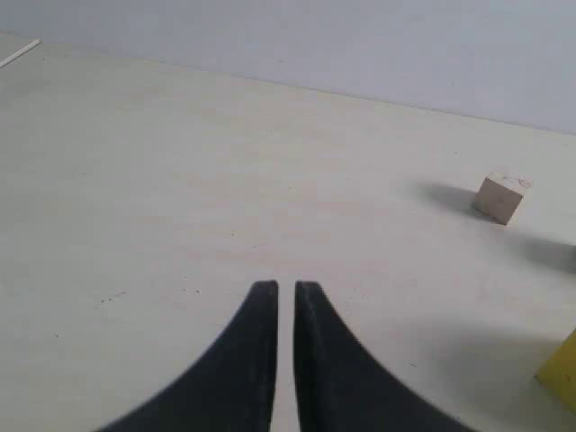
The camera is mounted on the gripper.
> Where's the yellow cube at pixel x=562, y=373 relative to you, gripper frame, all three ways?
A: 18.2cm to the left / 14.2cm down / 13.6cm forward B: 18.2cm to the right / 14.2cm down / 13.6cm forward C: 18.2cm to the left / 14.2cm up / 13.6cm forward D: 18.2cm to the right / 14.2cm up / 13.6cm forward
B
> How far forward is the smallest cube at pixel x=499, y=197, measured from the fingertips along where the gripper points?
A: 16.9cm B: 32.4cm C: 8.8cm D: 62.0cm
B
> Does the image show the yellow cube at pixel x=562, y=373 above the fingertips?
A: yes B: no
B
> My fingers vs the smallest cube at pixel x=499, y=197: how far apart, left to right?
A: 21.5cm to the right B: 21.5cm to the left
A
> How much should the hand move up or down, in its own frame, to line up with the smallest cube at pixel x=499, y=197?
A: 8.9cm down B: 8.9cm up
A
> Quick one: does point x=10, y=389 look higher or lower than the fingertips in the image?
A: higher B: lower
B
